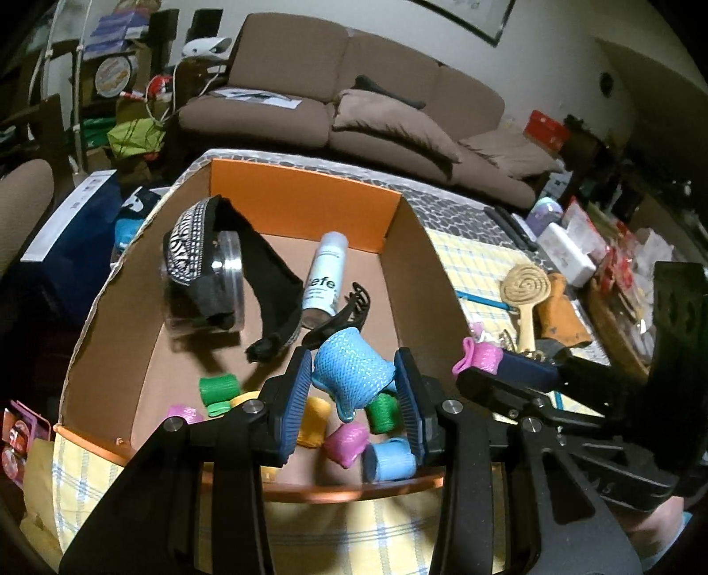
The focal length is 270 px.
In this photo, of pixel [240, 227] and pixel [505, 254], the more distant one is pixel [505, 254].
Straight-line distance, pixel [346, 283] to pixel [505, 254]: 40.5 cm.
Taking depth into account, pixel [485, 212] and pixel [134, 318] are 77.6 cm apart.
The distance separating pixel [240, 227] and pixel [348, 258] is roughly 14.3 cm.
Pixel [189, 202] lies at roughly 23.1 cm from the camera.
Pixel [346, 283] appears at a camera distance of 31.3 cm.
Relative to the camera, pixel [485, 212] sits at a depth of 67.5 cm.
